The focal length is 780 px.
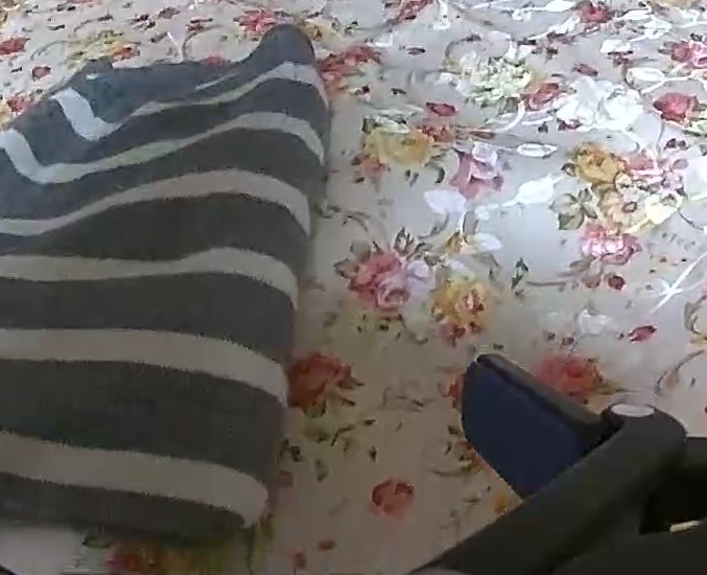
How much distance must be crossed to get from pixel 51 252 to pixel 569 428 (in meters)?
0.215

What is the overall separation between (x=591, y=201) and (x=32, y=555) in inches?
9.80

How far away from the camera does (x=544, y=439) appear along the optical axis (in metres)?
0.108

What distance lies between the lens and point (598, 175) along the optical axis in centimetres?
32.5

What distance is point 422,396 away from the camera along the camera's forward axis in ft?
0.859

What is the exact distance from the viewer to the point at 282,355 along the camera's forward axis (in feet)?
0.814

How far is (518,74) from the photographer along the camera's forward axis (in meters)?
0.380

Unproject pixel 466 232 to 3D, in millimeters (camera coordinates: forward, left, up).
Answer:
(307, -45, 21)

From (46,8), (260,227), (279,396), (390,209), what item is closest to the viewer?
(279,396)

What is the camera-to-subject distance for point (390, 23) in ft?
1.436

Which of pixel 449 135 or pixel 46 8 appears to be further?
pixel 46 8

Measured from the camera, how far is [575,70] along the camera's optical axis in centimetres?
37.8

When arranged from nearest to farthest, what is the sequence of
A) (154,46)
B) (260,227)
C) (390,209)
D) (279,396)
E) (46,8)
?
(279,396) → (260,227) → (390,209) → (154,46) → (46,8)

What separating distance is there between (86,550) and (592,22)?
36.8 cm

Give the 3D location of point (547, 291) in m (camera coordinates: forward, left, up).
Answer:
(0.287, -0.073, -0.003)

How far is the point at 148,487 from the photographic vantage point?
0.216 meters

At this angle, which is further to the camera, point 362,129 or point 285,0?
point 285,0

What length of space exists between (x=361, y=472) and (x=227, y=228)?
0.096 m

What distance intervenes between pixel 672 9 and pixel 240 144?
0.280 metres

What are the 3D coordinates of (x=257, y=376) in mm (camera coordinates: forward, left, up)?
(237, 29, -27)

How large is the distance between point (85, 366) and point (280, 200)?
0.311 ft

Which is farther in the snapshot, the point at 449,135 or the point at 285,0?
the point at 285,0

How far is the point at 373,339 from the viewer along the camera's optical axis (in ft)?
0.910
